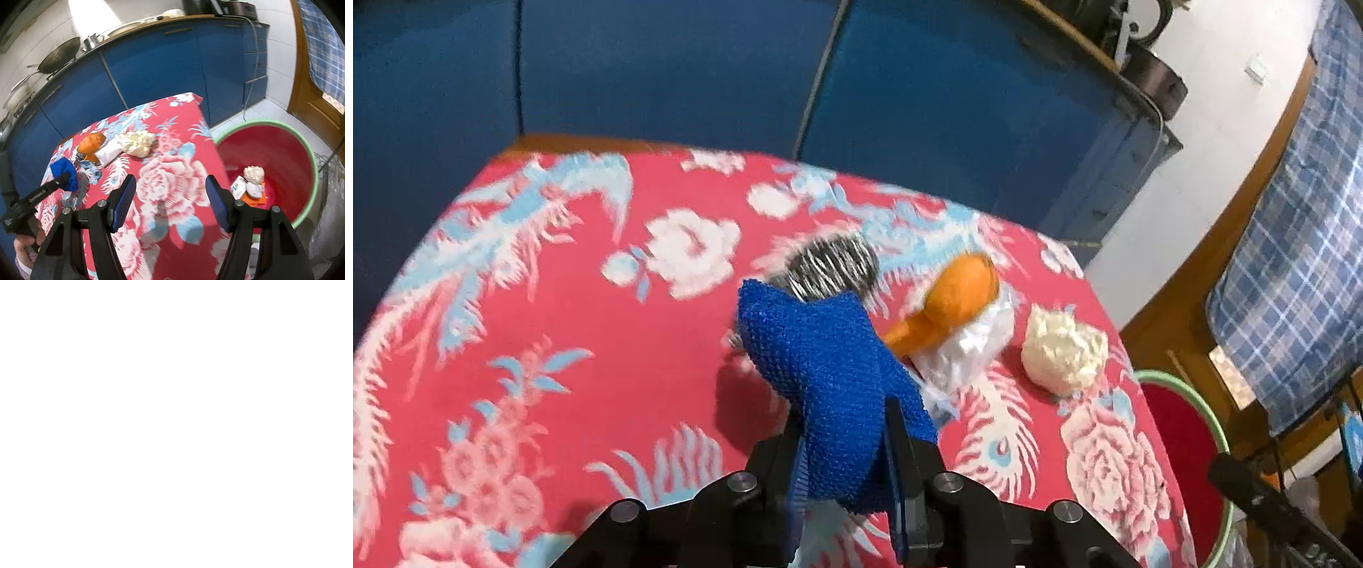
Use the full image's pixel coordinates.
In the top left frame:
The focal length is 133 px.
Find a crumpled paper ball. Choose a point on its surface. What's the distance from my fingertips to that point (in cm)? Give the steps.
Where the fingertips would meet: at (172, 179), depth ≈ 12.9 cm
Crumpled paper ball: at (138, 143), depth ≈ 21.4 cm
Forward = object depth - fingertip depth = 21.4 - 12.9 = 8.5 cm
Right of the fingertips ≈ -5.6 cm
Down from the fingertips ≈ -3.5 cm
Straight-line distance = √(forward² + right² + down²) = √(8.5² + (-5.6)² + (-3.5)²) = 10.8 cm
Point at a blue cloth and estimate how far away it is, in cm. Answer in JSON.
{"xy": [65, 169], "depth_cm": 19.3}
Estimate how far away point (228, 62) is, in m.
0.67
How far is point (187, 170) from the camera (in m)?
0.20
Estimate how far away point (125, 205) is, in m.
0.09
